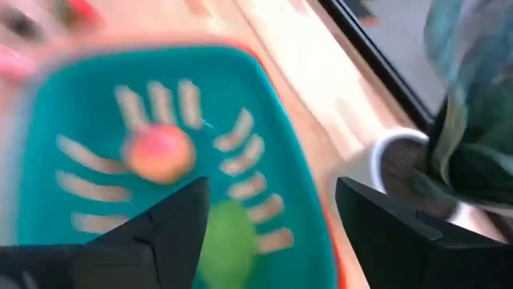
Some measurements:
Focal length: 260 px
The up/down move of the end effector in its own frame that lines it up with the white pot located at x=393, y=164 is 0.04 metres down.
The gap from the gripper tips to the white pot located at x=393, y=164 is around 0.17 metres.
